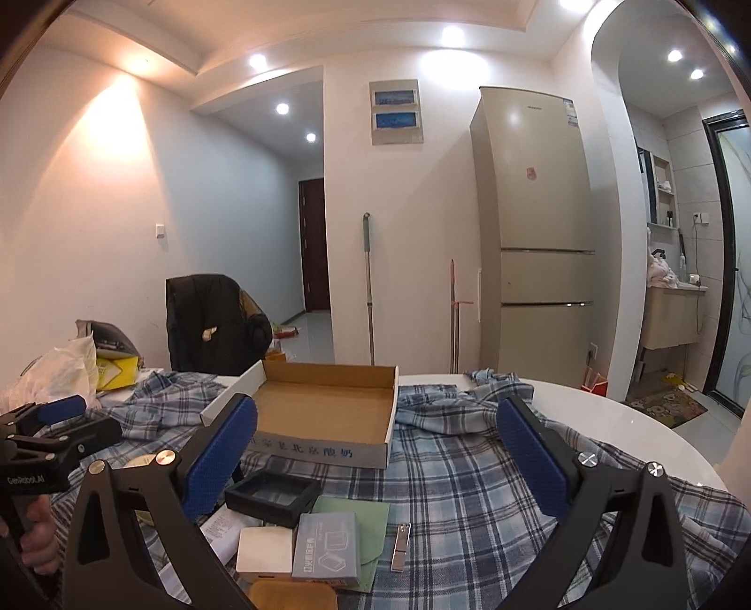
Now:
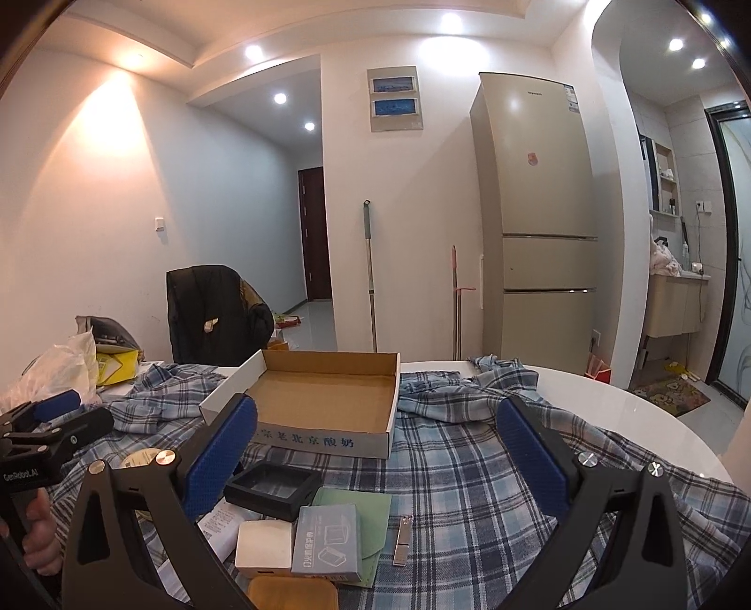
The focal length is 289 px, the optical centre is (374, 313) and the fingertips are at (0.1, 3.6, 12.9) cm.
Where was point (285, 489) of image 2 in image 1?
[285, 497]
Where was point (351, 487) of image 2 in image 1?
[350, 496]
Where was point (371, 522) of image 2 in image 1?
[370, 529]
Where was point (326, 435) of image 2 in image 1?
[326, 445]
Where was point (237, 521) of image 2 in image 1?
[238, 526]
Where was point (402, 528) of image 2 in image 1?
[400, 535]
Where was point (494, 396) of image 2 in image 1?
[491, 409]
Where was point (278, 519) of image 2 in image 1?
[279, 525]
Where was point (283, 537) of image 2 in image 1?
[284, 543]
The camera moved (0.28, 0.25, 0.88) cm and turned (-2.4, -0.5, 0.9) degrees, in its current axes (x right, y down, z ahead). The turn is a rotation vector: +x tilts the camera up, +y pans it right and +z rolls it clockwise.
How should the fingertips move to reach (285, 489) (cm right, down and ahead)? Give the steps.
In image 1: (285, 497)
Lens distortion: too large to triangulate
Estimated depth ~ 23.5 cm
Right of the camera ~ -8.7 cm
Down from the camera ~ 17.3 cm
Offset = (right, down, depth) - fingertips = (-8.7, 17.3, 23.5) - (0.1, 3.6, 12.9) = (-8.8, 13.7, 10.6) cm
Would the fingertips close on that exact spot? no
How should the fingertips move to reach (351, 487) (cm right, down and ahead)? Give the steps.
In image 1: (350, 496)
Lens distortion: too large to triangulate
Estimated depth ~ 24.2 cm
Right of the camera ~ -2.2 cm
Down from the camera ~ 16.8 cm
Offset = (right, down, depth) - fingertips = (-2.2, 16.8, 24.2) - (0.1, 3.6, 12.9) = (-2.3, 13.2, 11.3) cm
Would the fingertips close on that exact spot? no
